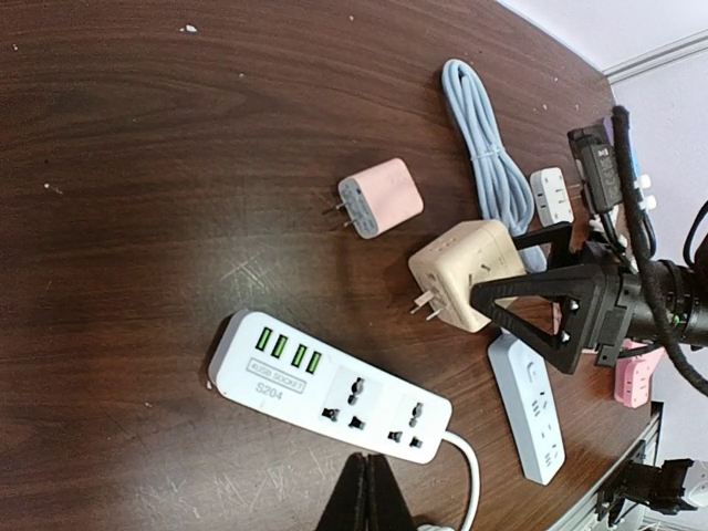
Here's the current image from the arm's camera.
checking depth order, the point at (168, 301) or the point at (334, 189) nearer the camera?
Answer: the point at (168, 301)
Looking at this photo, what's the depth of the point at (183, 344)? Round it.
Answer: 19 cm
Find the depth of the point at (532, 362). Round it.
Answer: 30 cm
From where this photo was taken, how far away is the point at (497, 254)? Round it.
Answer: 24 cm
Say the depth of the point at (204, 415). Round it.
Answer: 19 cm
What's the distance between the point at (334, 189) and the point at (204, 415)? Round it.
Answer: 17 cm
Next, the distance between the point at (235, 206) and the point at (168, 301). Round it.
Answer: 7 cm
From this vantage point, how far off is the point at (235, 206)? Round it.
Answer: 21 cm
